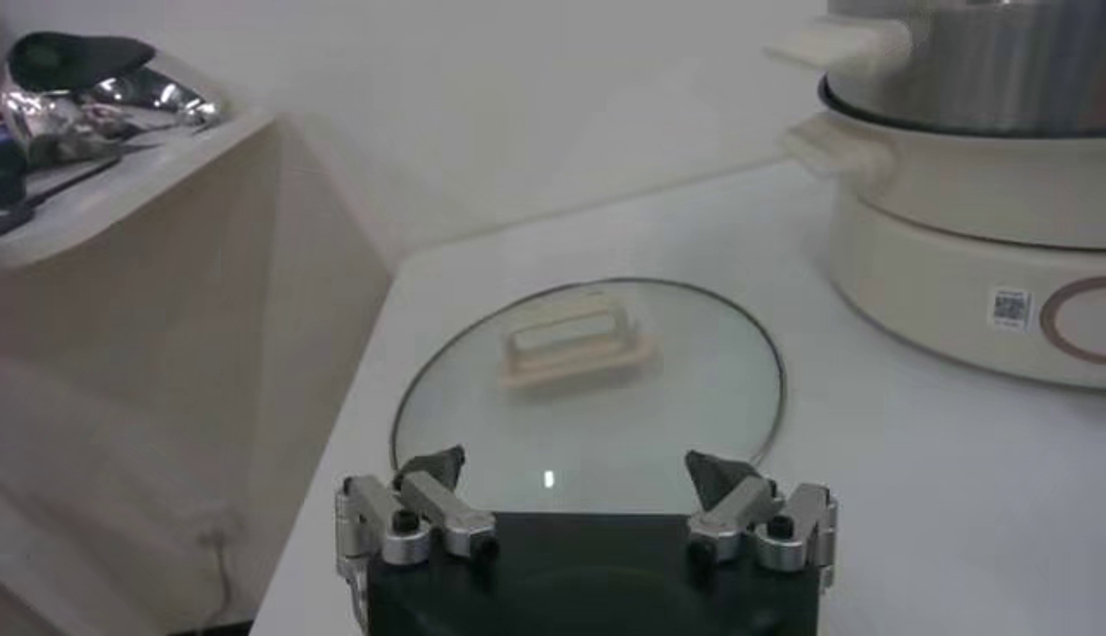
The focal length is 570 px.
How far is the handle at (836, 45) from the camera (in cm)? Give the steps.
Real size ≈ 6.9 cm
Endpoints: (778, 42), (911, 51)
Size in the image = √((911 - 778)² + (51 - 42)²) = 133 px
Distance from the camera = focal length × real size / size in the image = 570 × 6.9 / 133 = 29.6 cm
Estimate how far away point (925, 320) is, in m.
0.342
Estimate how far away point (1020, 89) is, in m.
0.245
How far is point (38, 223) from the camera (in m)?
0.351
